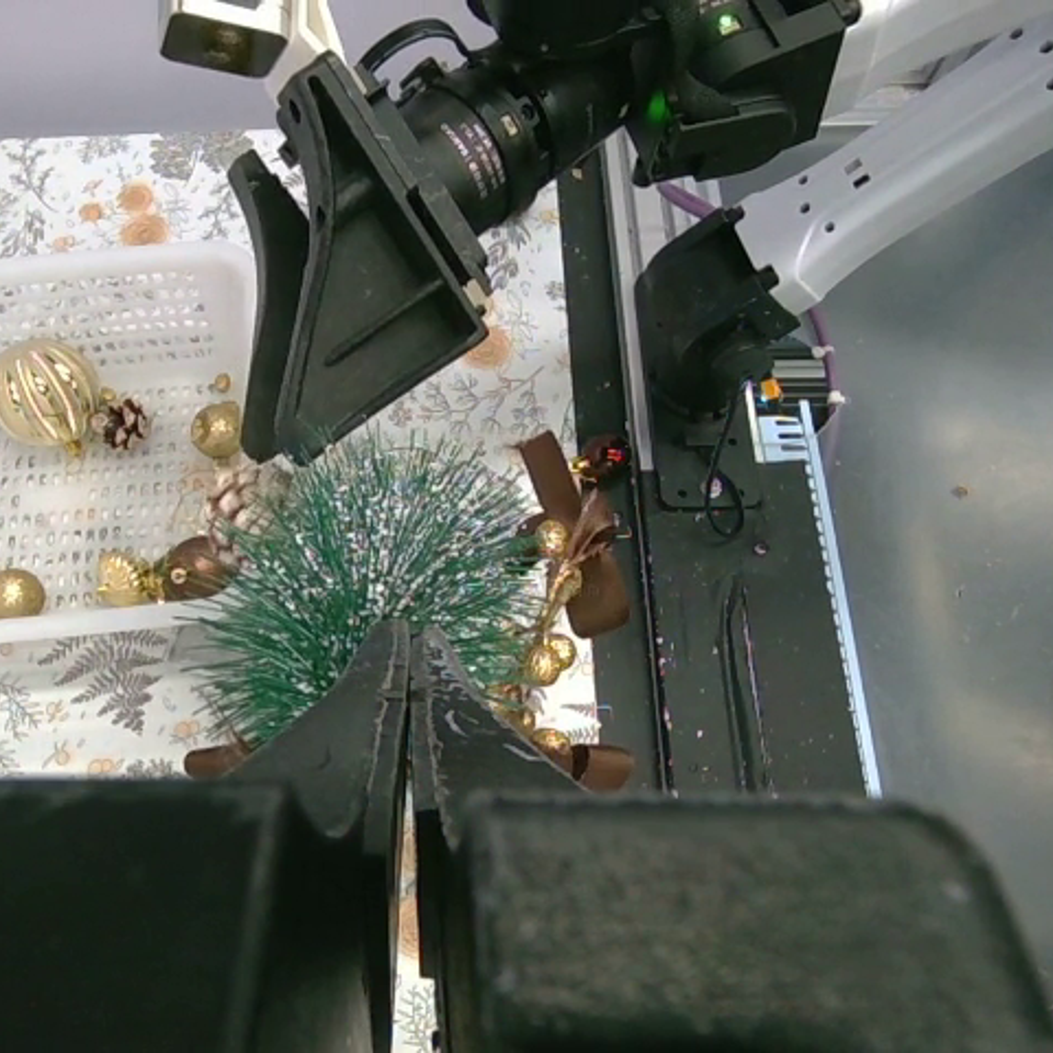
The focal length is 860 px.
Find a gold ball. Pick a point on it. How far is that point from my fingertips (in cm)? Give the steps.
Where the fingertips would meet: pixel (406, 645), depth ~ 14.9 cm
Gold ball: pixel (42, 391), depth ~ 57.1 cm
Ahead = object depth - fingertip depth = 57.1 - 14.9 = 42.2 cm
Right of the fingertips ~ -25.0 cm
Down from the fingertips ~ -11.5 cm
Distance = sqrt(ahead**2 + right**2 + down**2) = sqrt(42.2**2 + (-25.0)**2 + (-11.5)**2) = 50.4 cm
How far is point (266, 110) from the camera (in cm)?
77.6
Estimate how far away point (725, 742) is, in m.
0.542
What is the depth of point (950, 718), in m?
0.543
